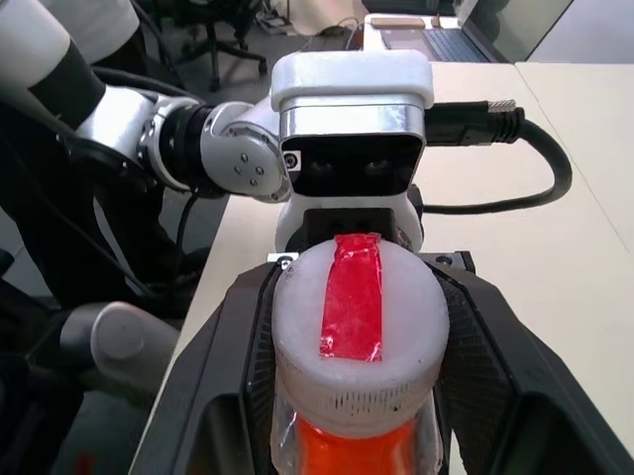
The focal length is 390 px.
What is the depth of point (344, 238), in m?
0.089
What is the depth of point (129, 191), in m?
0.290
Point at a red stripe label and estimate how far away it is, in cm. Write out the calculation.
Position in the image: (353, 319)
Opposite edges: (325, 297), (380, 297)
Size in pixels = 380 - 325 = 55 px
Actual size ≈ 1.1 cm
Depth = focal length × actual size / size in pixels = 390 × 1.1 / 55 = 7.8 cm
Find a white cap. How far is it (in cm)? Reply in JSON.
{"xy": [349, 398], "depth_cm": 6.9}
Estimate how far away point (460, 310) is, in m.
0.076
